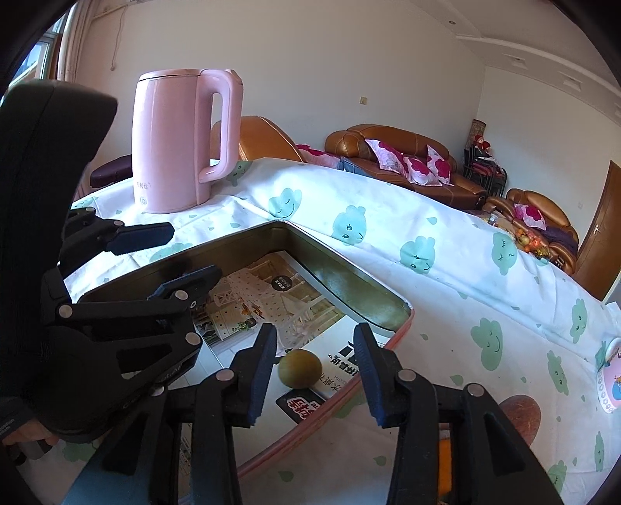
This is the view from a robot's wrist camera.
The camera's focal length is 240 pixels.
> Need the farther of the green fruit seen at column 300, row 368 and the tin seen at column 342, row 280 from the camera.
The tin
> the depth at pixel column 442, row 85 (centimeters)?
224.6 cm
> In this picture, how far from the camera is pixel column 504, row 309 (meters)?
0.218 m
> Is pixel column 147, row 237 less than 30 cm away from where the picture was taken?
Yes
